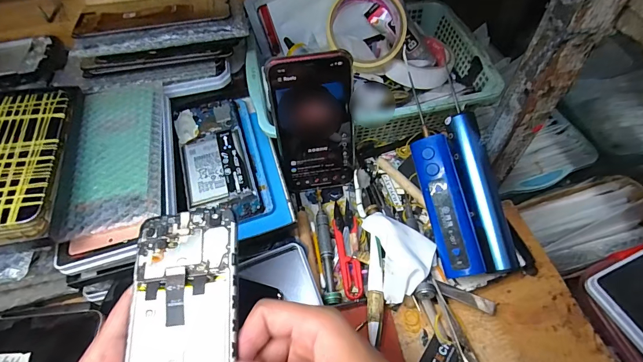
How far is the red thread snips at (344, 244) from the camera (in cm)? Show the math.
Opposite edges: (337, 200), (355, 300)
True size ≈ 10.1 cm
Apparent size = sqrt((355 - 337)^2 + (300 - 200)^2) = 102 px
Focal length ≈ 350 px
Distance = focal length * true size / apparent size = 350 * 10.1 / 102 = 34.7 cm
